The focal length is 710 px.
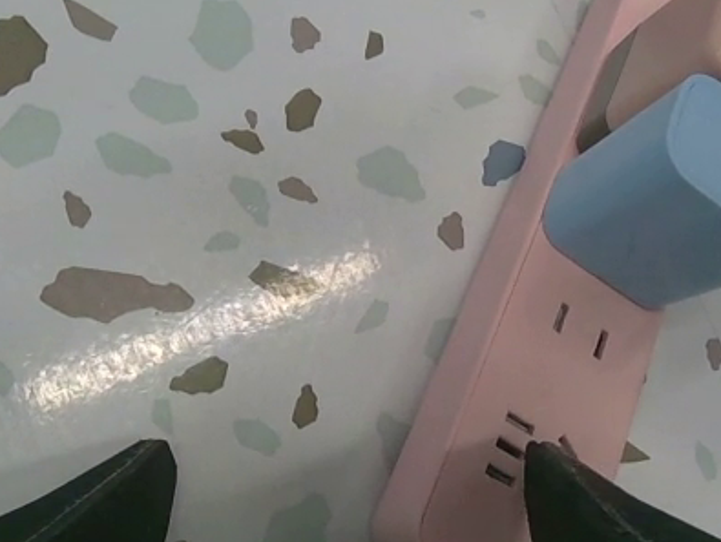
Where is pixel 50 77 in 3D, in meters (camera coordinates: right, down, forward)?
(-0.071, -0.044, 0.169)

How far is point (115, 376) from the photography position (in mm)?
153

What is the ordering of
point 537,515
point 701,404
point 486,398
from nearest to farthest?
point 537,515
point 486,398
point 701,404

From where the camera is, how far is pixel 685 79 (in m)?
0.151

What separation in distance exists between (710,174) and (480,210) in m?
0.073

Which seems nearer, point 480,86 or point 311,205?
point 311,205

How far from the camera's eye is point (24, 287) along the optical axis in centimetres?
15.2

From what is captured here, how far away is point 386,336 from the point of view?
18.0 centimetres

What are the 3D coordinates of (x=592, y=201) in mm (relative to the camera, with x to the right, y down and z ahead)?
(51, -15, 155)

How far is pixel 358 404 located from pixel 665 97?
9.6cm

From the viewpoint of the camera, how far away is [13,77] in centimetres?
16.6

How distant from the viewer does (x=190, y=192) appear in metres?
0.173

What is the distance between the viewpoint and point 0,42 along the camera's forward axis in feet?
0.550

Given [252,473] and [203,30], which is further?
[203,30]

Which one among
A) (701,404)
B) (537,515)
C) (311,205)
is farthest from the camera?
(701,404)

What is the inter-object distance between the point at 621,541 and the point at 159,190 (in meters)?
0.127

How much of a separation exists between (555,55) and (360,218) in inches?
3.73

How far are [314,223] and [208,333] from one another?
0.130 feet

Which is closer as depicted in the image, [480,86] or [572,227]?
[572,227]

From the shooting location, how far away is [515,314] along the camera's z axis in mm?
162

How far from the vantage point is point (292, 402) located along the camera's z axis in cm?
16.5

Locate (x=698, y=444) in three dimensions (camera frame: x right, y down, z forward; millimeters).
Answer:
(102, 52, 206)

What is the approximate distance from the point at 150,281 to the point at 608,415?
0.110 metres
